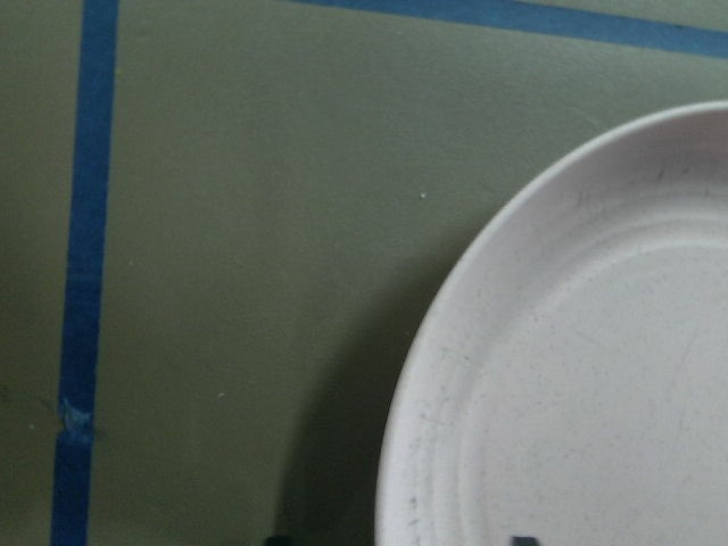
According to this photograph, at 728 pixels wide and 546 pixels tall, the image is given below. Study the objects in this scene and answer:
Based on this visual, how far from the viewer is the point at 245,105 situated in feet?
0.530

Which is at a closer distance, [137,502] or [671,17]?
[137,502]

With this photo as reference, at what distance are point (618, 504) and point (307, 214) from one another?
0.136 m

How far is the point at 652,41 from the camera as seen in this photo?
0.183 m

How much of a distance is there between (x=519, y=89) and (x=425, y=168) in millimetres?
42

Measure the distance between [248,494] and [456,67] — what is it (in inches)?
5.88

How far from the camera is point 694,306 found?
6.91 inches

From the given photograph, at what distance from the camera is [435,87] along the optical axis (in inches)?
6.73

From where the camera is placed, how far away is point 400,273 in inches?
6.63

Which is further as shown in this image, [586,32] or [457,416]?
[586,32]

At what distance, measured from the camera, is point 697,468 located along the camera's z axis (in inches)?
6.86

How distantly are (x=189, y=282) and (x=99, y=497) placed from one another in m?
0.068

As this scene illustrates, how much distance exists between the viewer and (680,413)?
174 millimetres

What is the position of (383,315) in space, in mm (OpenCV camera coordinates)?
(6, 13, 168)

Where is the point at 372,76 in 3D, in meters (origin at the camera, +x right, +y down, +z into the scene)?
(0.003, -0.063, 0.168)

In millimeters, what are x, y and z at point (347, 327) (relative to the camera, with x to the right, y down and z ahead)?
(-5, 16, 166)

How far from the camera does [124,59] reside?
0.512 ft

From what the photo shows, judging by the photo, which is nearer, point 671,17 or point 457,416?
point 457,416

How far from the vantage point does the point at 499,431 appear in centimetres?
16.3

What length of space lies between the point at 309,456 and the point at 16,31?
5.99 inches

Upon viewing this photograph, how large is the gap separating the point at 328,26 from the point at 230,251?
77 millimetres
